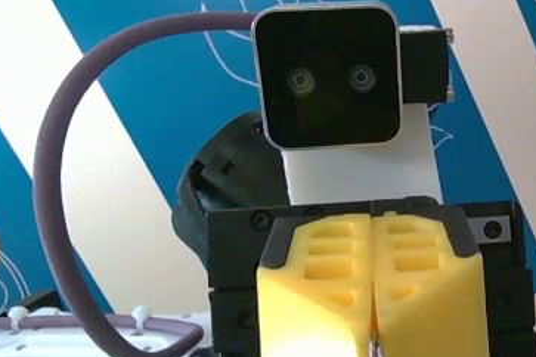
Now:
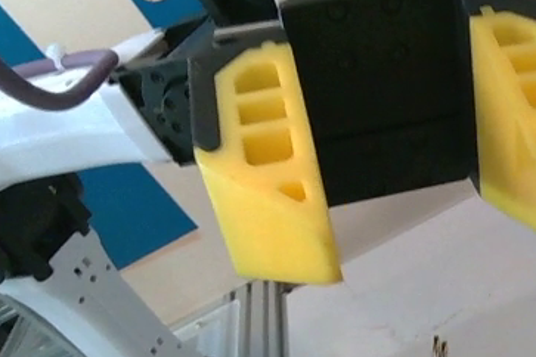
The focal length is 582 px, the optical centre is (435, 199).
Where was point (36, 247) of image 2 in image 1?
out of view
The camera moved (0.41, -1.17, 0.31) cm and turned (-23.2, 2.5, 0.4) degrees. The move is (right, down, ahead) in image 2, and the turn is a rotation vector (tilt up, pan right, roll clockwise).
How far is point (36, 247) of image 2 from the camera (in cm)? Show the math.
Match in image 1: out of view, so can't triangulate
Depth by eye ≈ 41.2 cm
